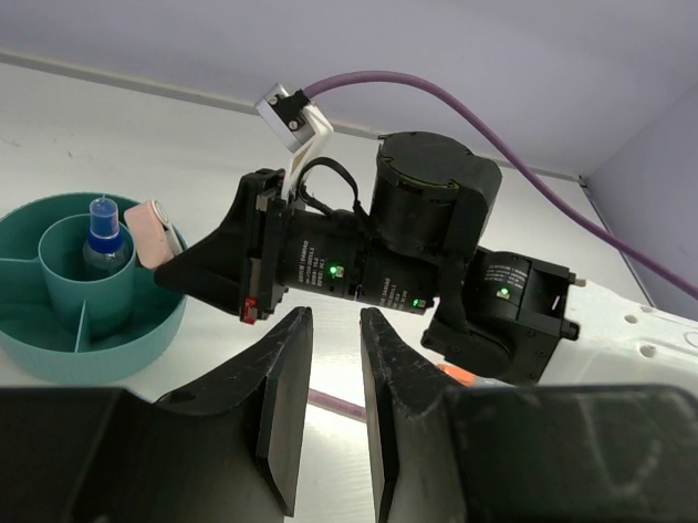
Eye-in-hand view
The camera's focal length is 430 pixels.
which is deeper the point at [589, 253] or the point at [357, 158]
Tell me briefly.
The point at [589, 253], I'd say.
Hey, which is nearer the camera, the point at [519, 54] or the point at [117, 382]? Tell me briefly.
The point at [117, 382], by the look of it.
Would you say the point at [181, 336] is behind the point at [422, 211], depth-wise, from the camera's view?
Yes
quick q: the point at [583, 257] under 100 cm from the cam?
Yes
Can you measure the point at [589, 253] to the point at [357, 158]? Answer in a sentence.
It's about 46.0 cm.
